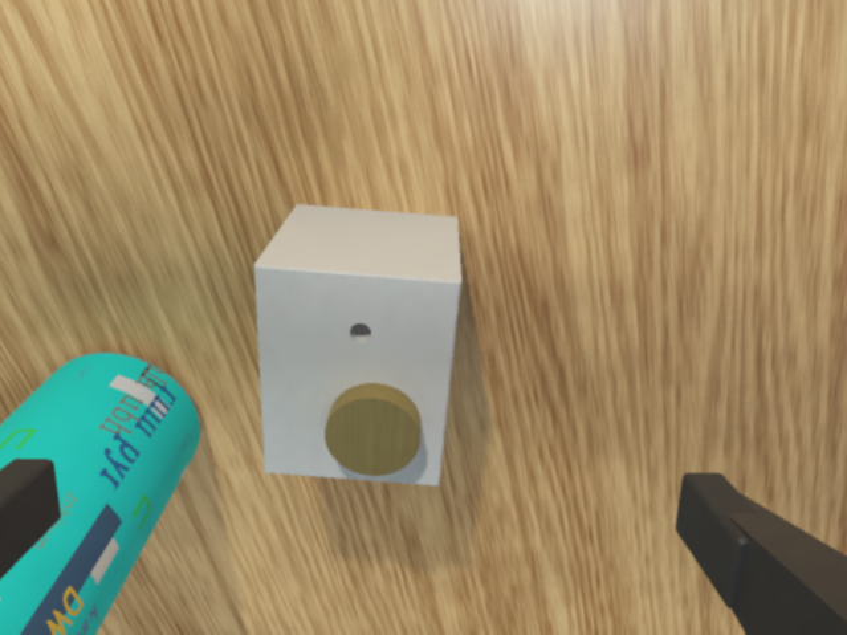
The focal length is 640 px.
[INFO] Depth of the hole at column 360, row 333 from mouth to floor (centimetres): 0.5
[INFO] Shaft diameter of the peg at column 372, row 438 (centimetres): 2.4
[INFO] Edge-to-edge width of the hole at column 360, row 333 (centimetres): 0.5
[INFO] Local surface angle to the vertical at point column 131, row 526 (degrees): 0
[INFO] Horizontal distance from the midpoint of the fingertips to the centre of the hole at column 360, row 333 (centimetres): 0.9
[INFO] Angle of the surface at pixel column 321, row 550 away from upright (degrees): 90
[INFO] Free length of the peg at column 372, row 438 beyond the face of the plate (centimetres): 0.7
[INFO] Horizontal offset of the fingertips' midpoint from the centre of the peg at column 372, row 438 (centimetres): 3.0
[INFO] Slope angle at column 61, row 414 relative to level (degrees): 90
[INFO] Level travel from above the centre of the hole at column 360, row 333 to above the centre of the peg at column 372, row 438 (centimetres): 2.6
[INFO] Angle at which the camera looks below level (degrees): 63
